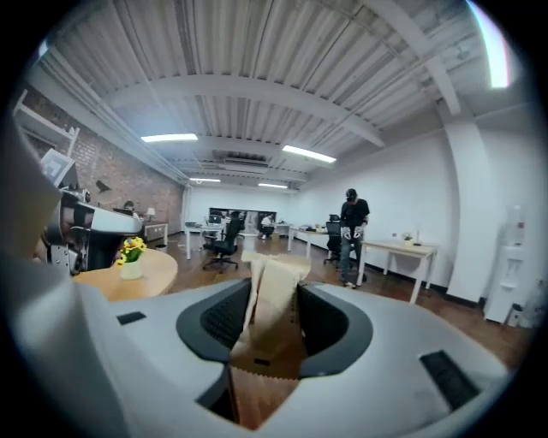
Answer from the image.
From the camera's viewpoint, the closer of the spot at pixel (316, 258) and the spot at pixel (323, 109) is the spot at pixel (323, 109).
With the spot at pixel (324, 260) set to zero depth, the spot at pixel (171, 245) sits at 1.8 feet.
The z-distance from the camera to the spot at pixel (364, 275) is 6.6 feet.
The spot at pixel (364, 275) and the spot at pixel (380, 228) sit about 3.6 feet from each other.
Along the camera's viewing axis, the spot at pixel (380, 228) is 7.6 feet out.
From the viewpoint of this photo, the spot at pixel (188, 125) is 7.7 feet away.
